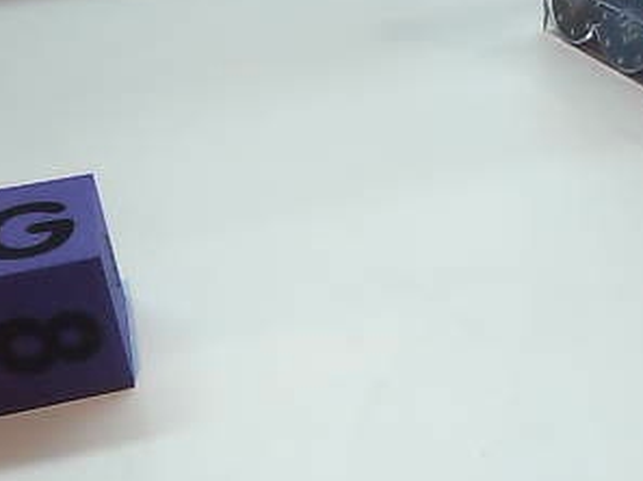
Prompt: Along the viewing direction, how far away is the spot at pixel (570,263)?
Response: about 34.8 cm

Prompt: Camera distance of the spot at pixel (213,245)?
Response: about 37.6 cm

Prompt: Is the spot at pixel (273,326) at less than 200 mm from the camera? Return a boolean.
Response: false

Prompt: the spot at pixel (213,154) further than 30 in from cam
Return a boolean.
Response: false

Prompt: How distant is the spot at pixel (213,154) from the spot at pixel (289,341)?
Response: about 13.7 cm

